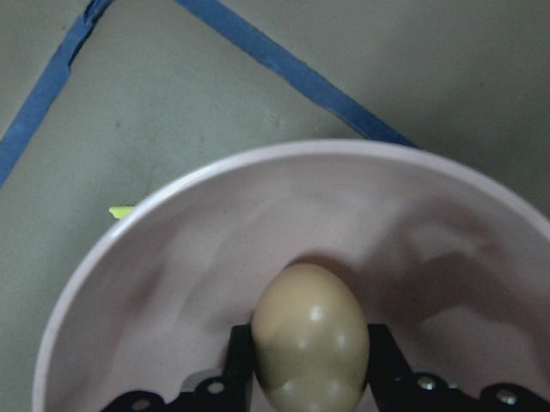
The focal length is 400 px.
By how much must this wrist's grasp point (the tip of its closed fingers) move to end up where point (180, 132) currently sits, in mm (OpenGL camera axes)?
(-51, 88, 0)

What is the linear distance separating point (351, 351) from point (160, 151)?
106 millimetres

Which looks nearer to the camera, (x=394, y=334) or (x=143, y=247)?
(x=143, y=247)

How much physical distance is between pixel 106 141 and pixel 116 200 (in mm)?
24

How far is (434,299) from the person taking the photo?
0.479ft

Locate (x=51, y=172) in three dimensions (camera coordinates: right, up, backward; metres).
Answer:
(-0.094, 0.014, -0.164)

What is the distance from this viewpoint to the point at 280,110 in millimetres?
159

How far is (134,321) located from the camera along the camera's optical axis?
134mm

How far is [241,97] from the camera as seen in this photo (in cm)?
15.8

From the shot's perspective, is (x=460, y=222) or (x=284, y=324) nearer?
(x=460, y=222)

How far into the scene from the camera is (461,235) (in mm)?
122

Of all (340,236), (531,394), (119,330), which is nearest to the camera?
(531,394)

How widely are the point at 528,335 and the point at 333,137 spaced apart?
9.4 cm

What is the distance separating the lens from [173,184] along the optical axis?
0.300 feet

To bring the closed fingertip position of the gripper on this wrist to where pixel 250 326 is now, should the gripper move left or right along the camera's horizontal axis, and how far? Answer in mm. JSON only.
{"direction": "left", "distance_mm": 23}

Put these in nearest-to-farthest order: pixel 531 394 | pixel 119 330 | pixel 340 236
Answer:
pixel 531 394, pixel 119 330, pixel 340 236

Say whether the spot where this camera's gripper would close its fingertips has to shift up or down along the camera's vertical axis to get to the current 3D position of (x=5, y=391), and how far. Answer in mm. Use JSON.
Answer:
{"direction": "down", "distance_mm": 26}

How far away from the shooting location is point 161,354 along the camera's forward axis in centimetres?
14.9

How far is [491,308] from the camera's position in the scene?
0.13m

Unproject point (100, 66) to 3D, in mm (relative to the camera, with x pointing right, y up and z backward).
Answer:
(-71, 55, -158)

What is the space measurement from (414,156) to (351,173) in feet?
0.08

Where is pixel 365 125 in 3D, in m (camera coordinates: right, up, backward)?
(0.035, 0.032, -0.159)

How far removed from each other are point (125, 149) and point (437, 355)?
0.480ft

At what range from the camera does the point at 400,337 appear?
0.16 m

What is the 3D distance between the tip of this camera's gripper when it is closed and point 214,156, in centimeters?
8.7

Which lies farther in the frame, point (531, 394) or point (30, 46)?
point (30, 46)

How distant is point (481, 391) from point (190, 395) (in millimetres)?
80
